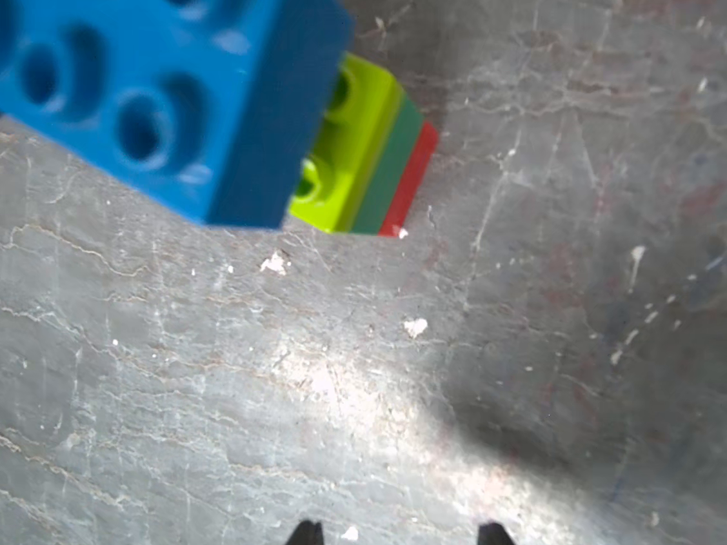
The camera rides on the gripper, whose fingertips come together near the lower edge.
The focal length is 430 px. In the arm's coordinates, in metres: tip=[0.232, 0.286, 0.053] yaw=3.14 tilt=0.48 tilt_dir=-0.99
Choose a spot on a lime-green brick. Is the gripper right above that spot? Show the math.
Lime-green brick: pixel (365, 106)
Where the gripper would land: (447, 456)
Error right in the picture ≈ -0.008 m
Error up in the picture ≈ 0.086 m
Picture right, in the arm's axes = (cos(yaw), sin(yaw)) = (cos(3.14), sin(3.14)) = (-1.000, 0.002)
Picture up, in the arm's axes = (-sin(yaw), cos(yaw)) = (-0.002, -1.000)
Move = error right × picture right + error up × picture up = -0.008 × (-1.000, 0.002) + 0.086 × (-0.002, -1.000) = (0.008, -0.086) m
New position = tip + move = (0.232, 0.286) + (0.008, -0.086) = (0.240, 0.200) m
Distance to move = √(0.008² + (-0.086)²) = 0.086 m
Lined up (within 0.02 m)? 0.086 ≥ 0.02, so no
